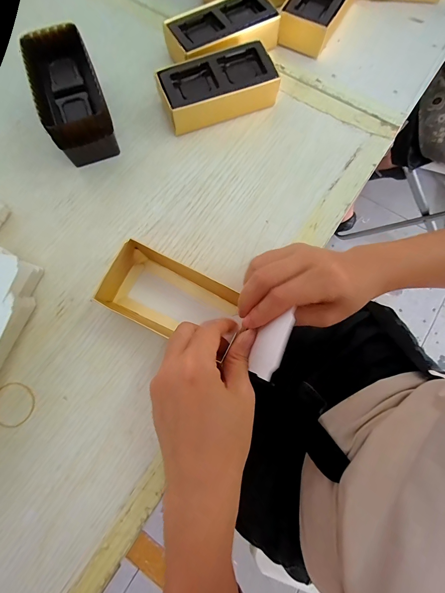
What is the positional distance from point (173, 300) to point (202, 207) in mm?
98

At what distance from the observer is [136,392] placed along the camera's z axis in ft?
0.757

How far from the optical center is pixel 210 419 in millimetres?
166

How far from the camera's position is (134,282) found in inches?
10.10

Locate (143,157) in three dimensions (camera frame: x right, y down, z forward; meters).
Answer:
(-0.083, -0.146, 0.297)

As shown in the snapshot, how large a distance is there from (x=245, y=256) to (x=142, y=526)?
0.743 feet

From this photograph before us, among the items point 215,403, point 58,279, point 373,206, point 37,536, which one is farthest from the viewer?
point 373,206

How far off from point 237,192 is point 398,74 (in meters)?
0.240

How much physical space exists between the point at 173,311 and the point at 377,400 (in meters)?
0.262

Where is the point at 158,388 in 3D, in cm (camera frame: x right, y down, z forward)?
(-4.1, 6.0, 18.5)

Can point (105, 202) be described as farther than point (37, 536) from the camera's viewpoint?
Yes

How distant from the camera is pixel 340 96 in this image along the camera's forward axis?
0.316 m

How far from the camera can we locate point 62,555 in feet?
0.665

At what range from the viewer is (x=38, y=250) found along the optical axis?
0.879 feet

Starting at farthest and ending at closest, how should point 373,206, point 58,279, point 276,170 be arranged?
point 373,206
point 276,170
point 58,279

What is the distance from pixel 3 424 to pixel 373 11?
0.592 meters

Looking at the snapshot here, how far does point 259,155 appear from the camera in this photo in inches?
11.57

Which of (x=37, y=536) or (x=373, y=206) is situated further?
(x=373, y=206)

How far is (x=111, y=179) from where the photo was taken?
0.949ft

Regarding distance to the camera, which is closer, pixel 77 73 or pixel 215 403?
pixel 215 403

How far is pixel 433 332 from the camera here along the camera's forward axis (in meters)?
0.970

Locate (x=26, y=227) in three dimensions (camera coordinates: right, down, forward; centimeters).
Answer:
(-18.9, -6.7, 27.4)

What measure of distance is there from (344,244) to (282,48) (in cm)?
79.8
